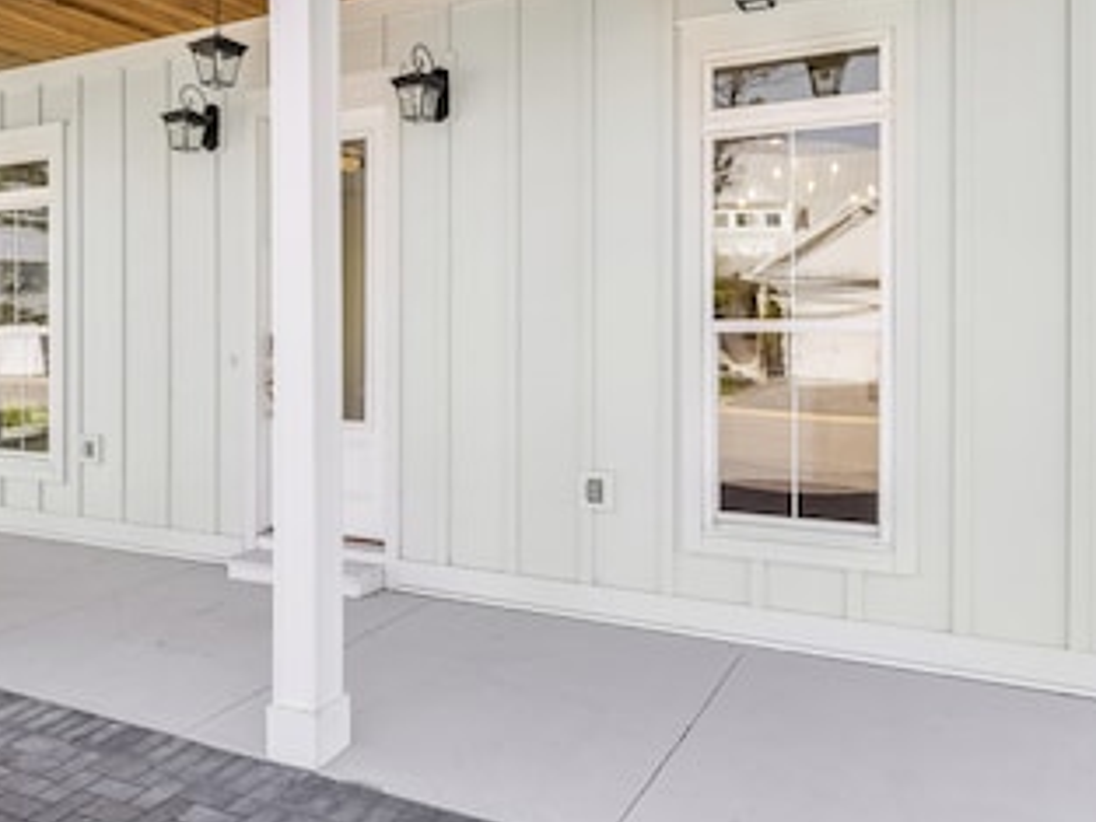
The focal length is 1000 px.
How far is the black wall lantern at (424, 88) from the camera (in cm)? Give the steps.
Endpoints: (420, 43), (420, 124)
True span: about 38.0 cm
Span in pixels = 124 - 43 = 81 px
Distance from the camera = focal length * true span / span in pixels = 1000 * 38.0 / 81 = 469.1 cm
